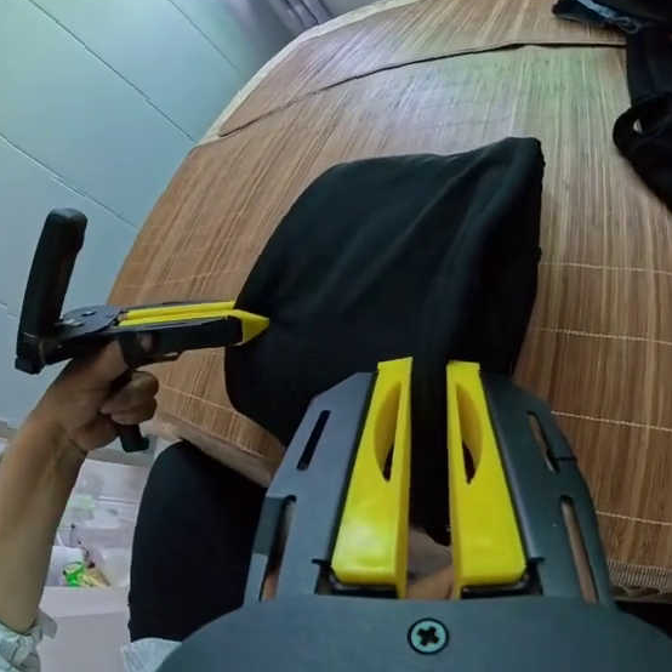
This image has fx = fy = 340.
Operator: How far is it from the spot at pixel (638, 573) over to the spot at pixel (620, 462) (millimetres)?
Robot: 101 millimetres.
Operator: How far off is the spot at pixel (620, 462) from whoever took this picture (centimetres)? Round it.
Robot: 20 centimetres.
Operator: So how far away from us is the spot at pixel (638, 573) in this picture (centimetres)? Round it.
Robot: 15 centimetres.
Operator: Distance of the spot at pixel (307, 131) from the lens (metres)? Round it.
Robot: 0.78 metres.
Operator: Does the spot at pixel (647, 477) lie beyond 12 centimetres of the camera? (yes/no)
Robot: Yes.
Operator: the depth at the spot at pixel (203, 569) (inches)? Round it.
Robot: 17 inches.
